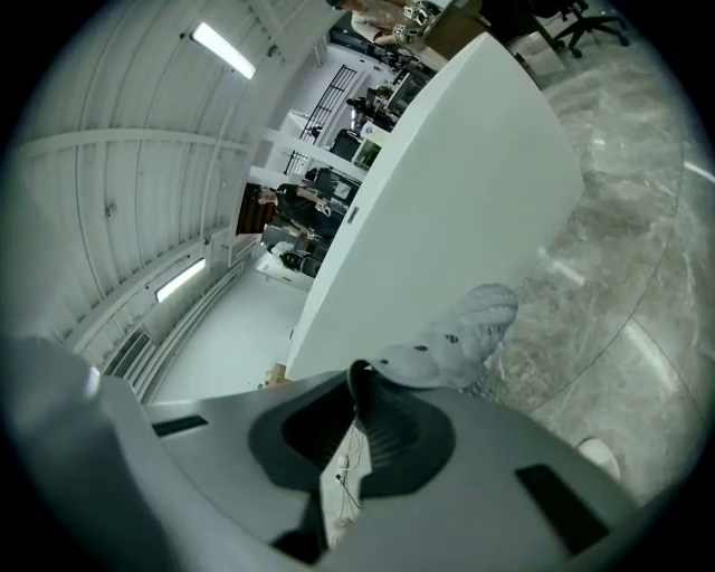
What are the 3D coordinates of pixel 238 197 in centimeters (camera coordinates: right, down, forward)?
(-250.2, -185.0, 278.8)

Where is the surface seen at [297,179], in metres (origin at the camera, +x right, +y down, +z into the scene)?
(-1.594, -2.748, 3.733)

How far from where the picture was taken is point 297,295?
5050mm

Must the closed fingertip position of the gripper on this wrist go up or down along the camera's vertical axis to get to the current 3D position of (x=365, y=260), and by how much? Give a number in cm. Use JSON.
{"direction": "up", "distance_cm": 11.4}

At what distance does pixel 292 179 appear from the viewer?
146.47 inches

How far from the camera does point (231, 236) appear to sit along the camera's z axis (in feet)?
10.624

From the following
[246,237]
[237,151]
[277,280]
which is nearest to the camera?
[237,151]

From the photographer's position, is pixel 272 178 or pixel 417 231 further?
pixel 272 178

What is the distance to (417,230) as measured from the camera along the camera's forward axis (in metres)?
0.352

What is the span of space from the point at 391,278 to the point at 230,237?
14.026 feet

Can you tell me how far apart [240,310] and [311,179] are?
11.120ft

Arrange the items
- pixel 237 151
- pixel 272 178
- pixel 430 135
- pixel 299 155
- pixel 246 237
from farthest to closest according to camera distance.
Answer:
pixel 299 155, pixel 246 237, pixel 272 178, pixel 237 151, pixel 430 135

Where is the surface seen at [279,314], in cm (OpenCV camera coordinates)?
(-210.9, 71.8, 415.2)

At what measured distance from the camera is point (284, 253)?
2.677 m

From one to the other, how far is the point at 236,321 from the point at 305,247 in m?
2.365

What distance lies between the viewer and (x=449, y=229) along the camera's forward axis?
352 mm

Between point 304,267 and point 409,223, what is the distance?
8.780 ft

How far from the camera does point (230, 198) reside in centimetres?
269.8

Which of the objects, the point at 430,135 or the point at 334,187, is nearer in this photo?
the point at 430,135

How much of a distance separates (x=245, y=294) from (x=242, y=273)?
0.909 metres

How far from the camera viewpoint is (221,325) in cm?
302.1

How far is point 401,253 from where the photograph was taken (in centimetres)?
38.3

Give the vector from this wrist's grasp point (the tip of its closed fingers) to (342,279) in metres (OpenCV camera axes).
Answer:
(-0.038, -0.071, 0.311)

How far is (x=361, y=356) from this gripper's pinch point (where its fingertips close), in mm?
565

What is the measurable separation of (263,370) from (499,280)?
12.260ft

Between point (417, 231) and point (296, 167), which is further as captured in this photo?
point (296, 167)

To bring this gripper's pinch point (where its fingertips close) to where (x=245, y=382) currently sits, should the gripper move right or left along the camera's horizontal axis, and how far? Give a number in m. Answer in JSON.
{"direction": "left", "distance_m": 2.084}
